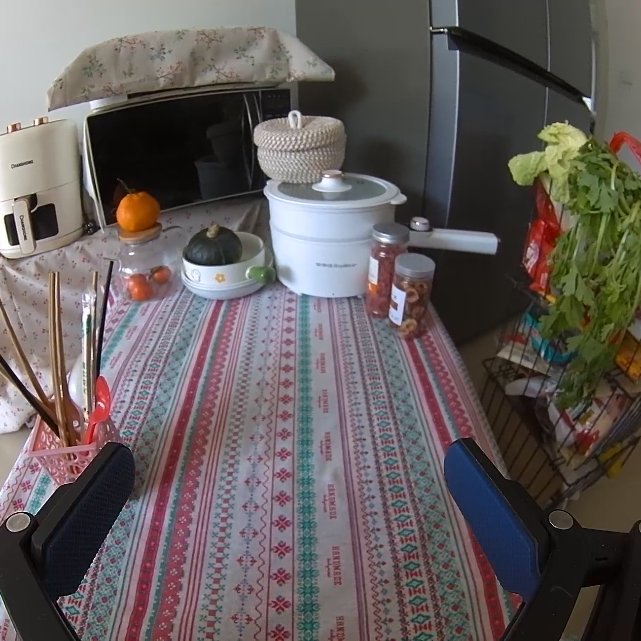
Input: What width must the gripper clear to close on the squash at <214, 245>?
Output: Around 9.9 cm
Input: which is nearer, the pink utensil basket or the squash at <214, 245>
Output: The pink utensil basket
Input: How far is the squash at <214, 245> to the pink utensil basket at <63, 464>?
Output: Around 44.4 cm
